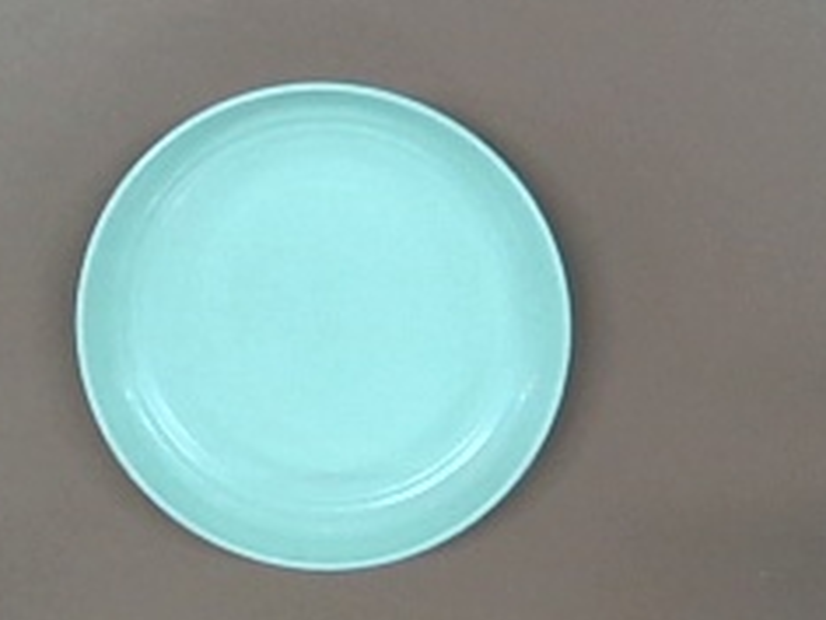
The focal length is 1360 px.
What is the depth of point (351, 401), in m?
0.57
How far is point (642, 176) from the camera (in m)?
0.55
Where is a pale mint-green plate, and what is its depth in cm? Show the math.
Pixel: (320, 292)
Edge pixels: (78, 327), (568, 327)
Span in pixels = 568 − 78 = 490 px
Real span ≈ 19.7 cm
Depth = focal length × real span ÷ span in pixels = 1360 × 19.7 ÷ 490 = 54.7 cm
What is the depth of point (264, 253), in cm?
55.8
